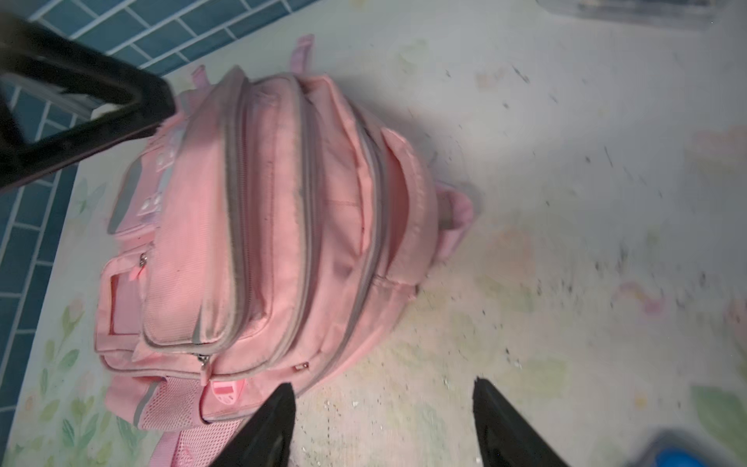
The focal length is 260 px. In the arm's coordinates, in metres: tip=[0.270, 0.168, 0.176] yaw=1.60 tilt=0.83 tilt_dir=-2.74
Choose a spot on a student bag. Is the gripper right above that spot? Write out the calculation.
Student bag: at (263, 226)
Spot straight below the gripper: (443, 354)
Gap right in the image: about -0.117 m
Gap up in the image: about 0.093 m
Image right, in the arm's axes = (cos(yaw), sin(yaw)) = (cos(1.60), sin(1.60)) = (-0.029, 1.000)
Image up, in the arm's axes = (-sin(yaw), cos(yaw)) = (-1.000, -0.029)
Move = gap right * image right + gap up * image up = -0.117 * (-0.029, 1.000) + 0.093 * (-1.000, -0.029) = (-0.090, -0.120) m
Goal = tip + move = (0.270, 0.168) + (-0.090, -0.120) = (0.180, 0.048) m
Distance to move = sqrt((-0.090)^2 + (-0.120)^2) = 0.150 m
Lined up (within 0.02 m)? 0.150 >= 0.02, so no
